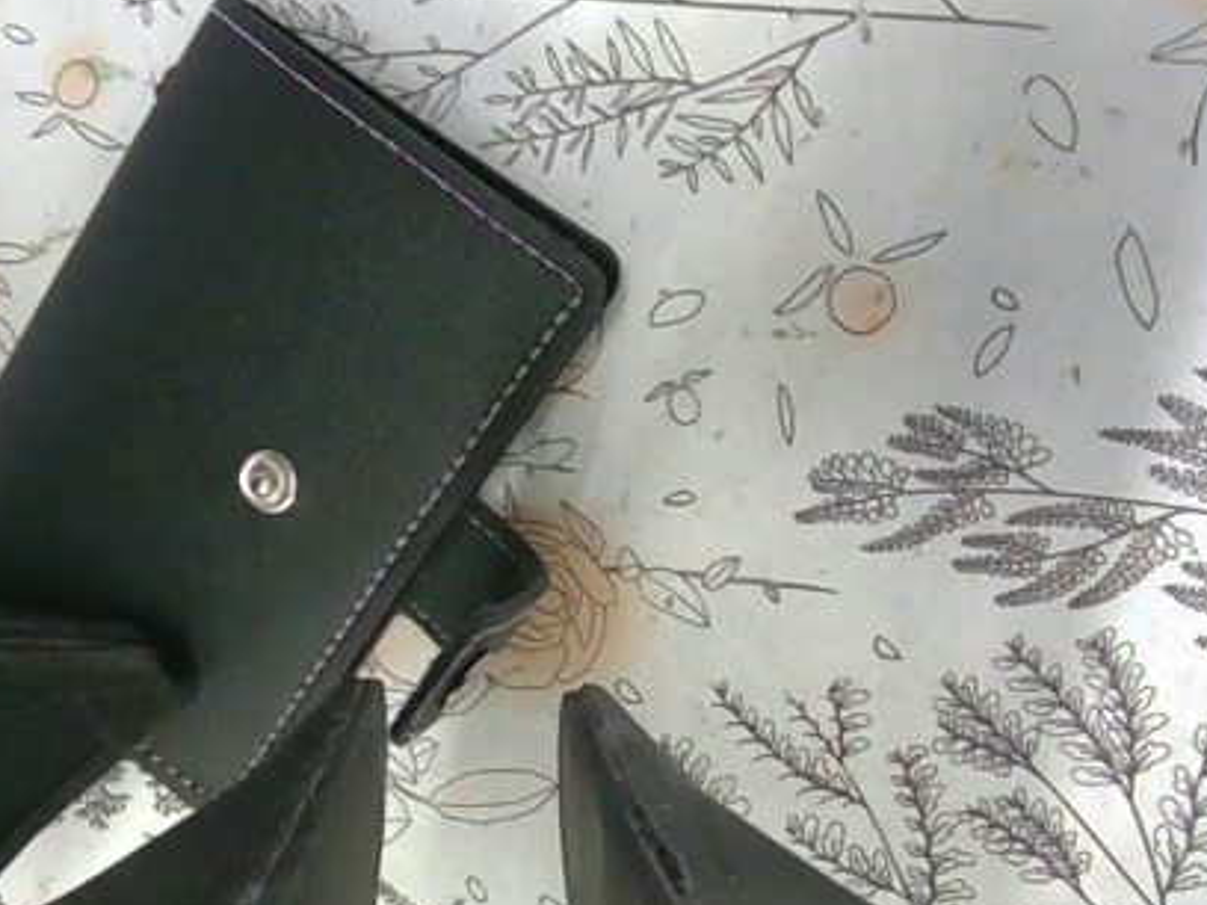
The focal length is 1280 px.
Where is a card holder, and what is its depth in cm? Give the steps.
Position in the image: (320, 309)
Opposite edges: (54, 284), (524, 608)
Apparent size = sqrt((524 - 54)^2 + (608 - 284)^2) = 571 px
Real size: about 8.7 cm
Distance = focal length * real size / apparent size = 1280 * 8.7 / 571 = 19.5 cm
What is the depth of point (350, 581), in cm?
18.5
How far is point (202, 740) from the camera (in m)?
0.197
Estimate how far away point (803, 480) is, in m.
0.181
